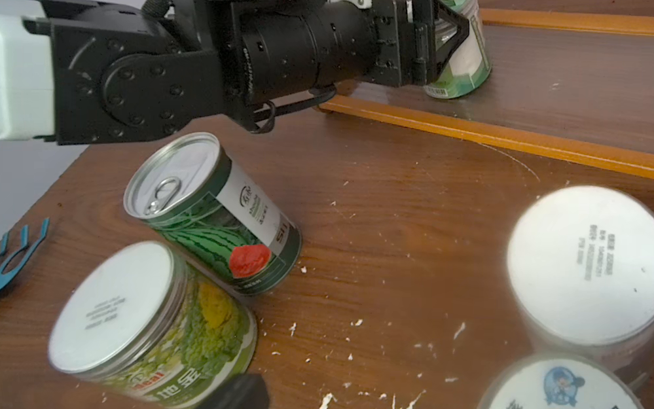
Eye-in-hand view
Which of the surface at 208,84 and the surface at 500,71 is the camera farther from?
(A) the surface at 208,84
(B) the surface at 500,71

(B) the surface at 500,71

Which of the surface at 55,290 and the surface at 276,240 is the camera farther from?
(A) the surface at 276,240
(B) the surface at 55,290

(B) the surface at 55,290

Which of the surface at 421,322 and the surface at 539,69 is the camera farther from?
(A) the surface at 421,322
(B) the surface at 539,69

(B) the surface at 539,69

